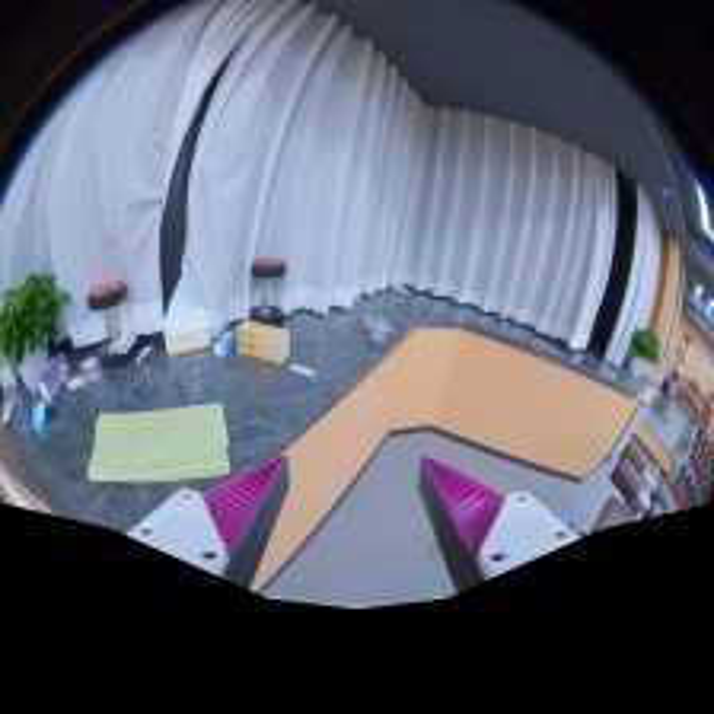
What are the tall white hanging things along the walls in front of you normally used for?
They are curtains, normally used to cover windows or walls and block light or give privacy.

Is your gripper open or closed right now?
It's open

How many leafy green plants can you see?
Two

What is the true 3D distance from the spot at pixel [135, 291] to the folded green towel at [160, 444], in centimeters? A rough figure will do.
It's about 57 cm.

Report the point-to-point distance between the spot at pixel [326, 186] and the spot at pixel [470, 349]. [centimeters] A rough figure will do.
I'd say 124 cm.

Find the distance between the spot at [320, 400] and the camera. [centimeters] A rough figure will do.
That's 75 cm.

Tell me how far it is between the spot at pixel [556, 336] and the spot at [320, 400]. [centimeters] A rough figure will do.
Just about 187 cm.

